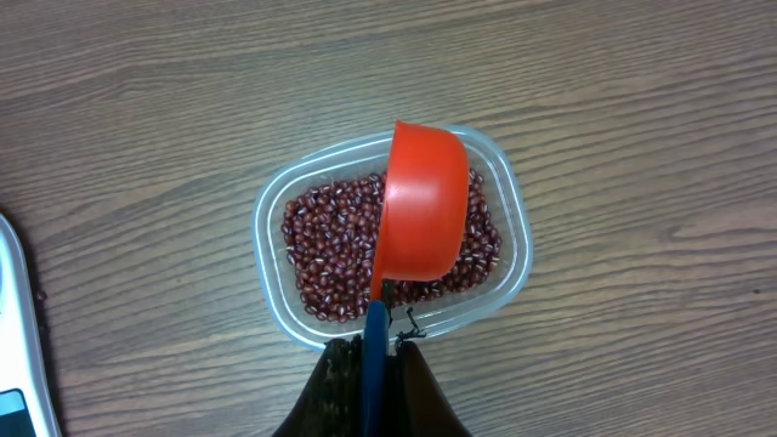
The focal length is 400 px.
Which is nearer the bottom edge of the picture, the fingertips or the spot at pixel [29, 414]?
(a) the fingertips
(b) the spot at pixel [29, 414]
(b)

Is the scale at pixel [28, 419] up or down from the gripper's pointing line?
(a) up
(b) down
(b)

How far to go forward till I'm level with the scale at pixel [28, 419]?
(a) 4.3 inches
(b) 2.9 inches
(a)

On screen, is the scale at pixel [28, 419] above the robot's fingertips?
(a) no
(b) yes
(a)

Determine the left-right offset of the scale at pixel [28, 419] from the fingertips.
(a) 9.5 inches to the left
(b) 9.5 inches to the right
(a)

